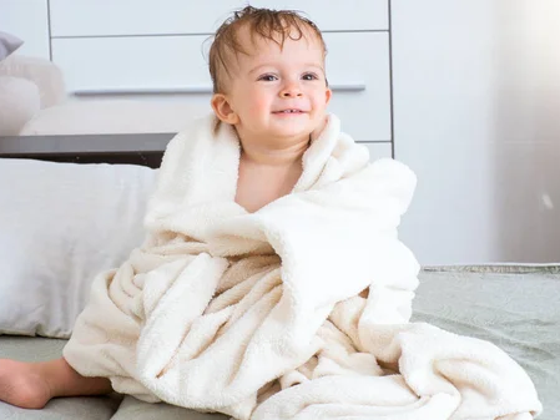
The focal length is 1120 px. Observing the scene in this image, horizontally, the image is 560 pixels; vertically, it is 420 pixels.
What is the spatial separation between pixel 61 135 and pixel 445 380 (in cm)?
145

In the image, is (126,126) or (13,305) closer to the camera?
(13,305)

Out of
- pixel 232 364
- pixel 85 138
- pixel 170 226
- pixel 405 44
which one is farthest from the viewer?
pixel 405 44

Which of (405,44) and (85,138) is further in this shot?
(405,44)

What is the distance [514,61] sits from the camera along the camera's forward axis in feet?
11.0

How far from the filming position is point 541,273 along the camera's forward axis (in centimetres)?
203

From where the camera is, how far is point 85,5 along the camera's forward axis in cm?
335

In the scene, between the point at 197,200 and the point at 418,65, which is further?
the point at 418,65

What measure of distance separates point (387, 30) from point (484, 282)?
152 centimetres

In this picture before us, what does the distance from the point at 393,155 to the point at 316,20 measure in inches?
18.3

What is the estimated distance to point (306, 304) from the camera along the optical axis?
1.30 metres

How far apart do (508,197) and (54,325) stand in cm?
194

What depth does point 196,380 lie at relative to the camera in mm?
1276

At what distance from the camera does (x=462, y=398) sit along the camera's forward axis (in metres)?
1.21

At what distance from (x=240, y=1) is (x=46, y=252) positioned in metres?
1.71

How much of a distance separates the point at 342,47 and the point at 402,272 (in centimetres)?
192

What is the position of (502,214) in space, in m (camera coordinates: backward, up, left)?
(-3.39, -0.02, -0.67)

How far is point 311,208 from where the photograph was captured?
56.9 inches

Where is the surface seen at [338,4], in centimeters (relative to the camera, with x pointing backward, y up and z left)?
(-332, 61, -17)

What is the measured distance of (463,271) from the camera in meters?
2.06

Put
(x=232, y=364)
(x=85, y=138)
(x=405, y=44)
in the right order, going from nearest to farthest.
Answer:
(x=232, y=364)
(x=85, y=138)
(x=405, y=44)

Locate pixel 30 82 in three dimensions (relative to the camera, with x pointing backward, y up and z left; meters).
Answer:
(-2.83, 0.32, 0.63)

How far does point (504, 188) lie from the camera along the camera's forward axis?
133 inches
